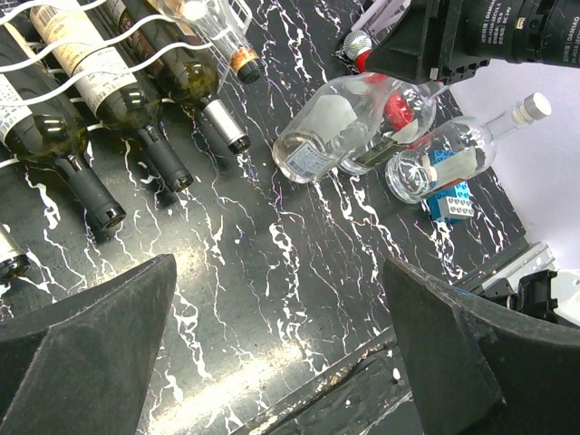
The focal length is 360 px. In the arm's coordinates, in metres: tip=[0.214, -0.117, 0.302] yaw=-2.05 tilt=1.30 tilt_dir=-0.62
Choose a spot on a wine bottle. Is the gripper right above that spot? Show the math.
Wine bottle: pixel (123, 101)
Going straight down, the gripper lands at: (162, 325)
Gap right in the image ≈ -0.081 m
Gap up in the image ≈ 0.219 m
Image right, in the arm's axes = (cos(yaw), sin(yaw)) = (cos(-2.05), sin(-2.05)) = (-0.461, -0.887)
Image up, in the arm's axes = (-sin(yaw), cos(yaw)) = (0.887, -0.461)
Move = gap right * image right + gap up * image up = -0.081 * (-0.461, -0.887) + 0.219 * (0.887, -0.461) = (0.232, -0.029) m
New position = tip + move = (0.214, -0.117) + (0.232, -0.029) = (0.446, -0.146) m
Distance to move = sqrt(0.232^2 + (-0.029)^2) = 0.234 m
Lined up (within 0.02 m)? 0.234 >= 0.02, so no
